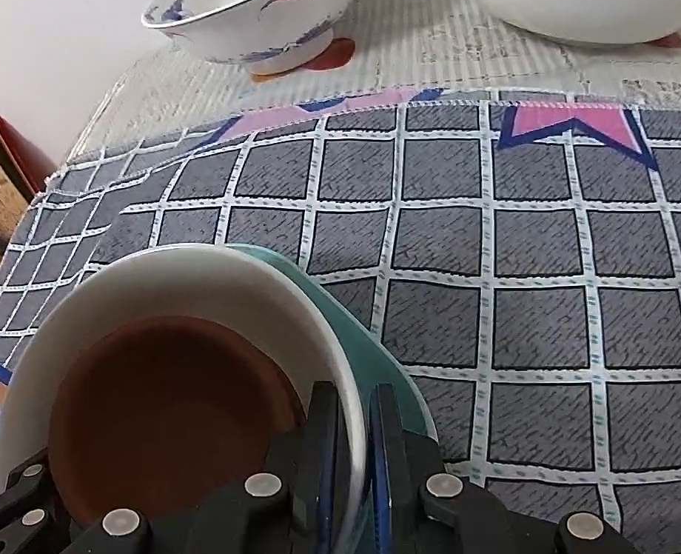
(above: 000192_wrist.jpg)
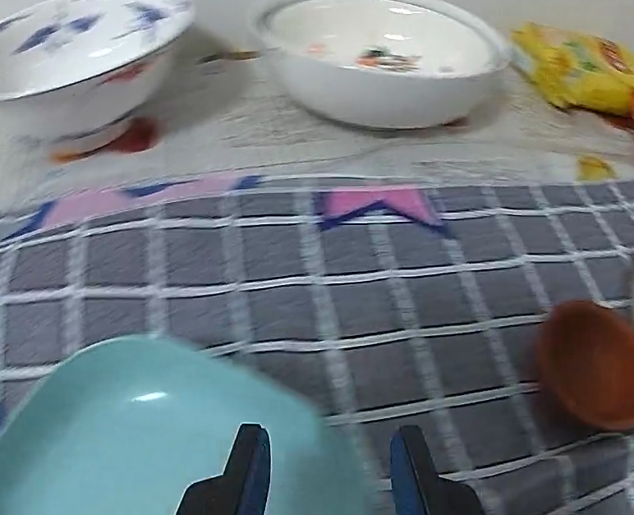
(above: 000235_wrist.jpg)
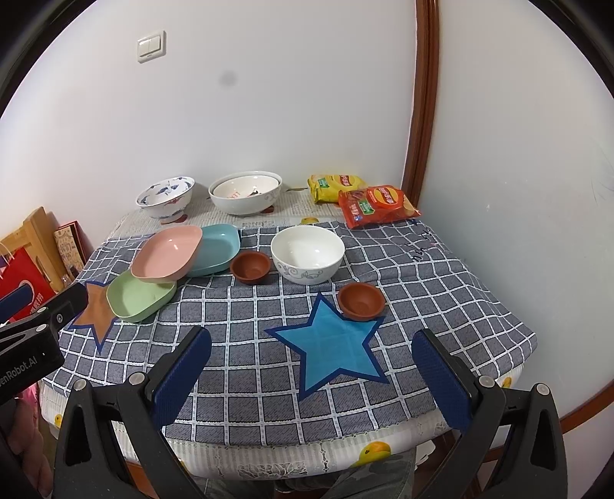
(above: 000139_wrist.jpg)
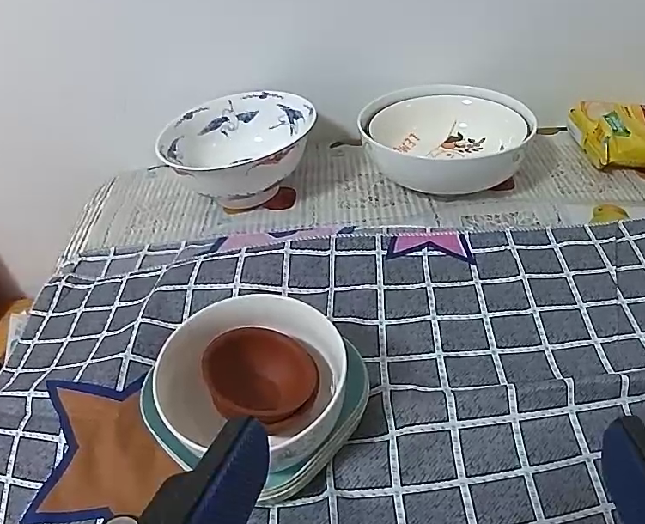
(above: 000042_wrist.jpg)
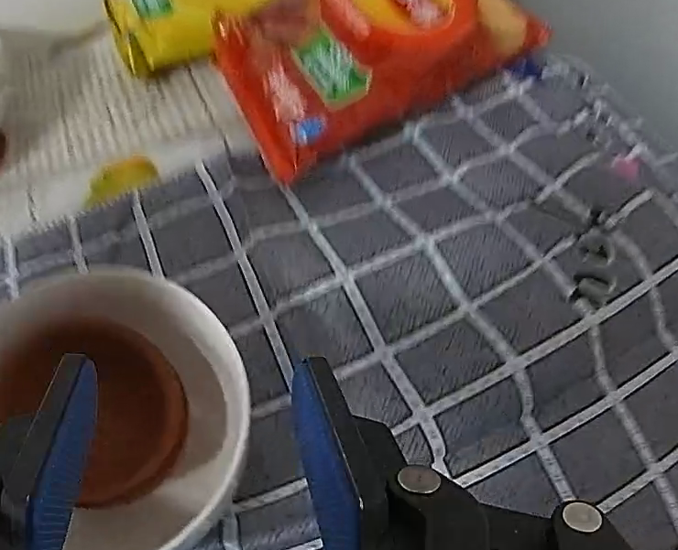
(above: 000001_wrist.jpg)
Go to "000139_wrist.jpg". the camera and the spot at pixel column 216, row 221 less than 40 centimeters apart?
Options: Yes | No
No
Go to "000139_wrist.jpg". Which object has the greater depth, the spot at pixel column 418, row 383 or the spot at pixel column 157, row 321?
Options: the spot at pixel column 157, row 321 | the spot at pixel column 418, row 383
the spot at pixel column 157, row 321
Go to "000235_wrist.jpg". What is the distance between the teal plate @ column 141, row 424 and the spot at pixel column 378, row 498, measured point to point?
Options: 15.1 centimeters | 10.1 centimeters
10.1 centimeters
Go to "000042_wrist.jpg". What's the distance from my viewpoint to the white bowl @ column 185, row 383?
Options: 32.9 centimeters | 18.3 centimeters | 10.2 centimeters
32.9 centimeters
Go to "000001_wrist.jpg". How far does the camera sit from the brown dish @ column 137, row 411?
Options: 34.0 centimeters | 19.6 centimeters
19.6 centimeters
